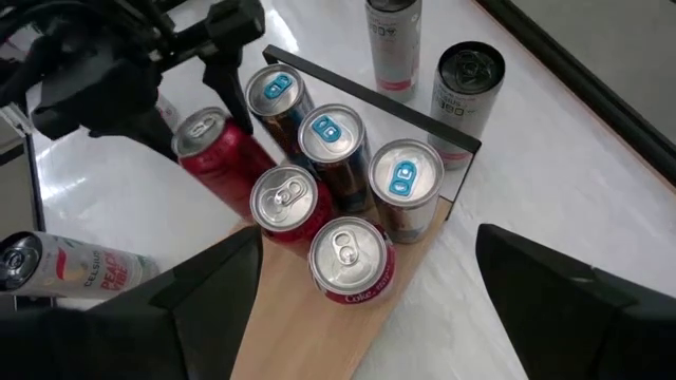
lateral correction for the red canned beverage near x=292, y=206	left
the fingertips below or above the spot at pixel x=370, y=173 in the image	below
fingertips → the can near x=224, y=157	19.6 cm
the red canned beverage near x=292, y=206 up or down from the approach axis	down
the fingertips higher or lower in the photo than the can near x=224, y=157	lower
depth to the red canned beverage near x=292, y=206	25.9 cm
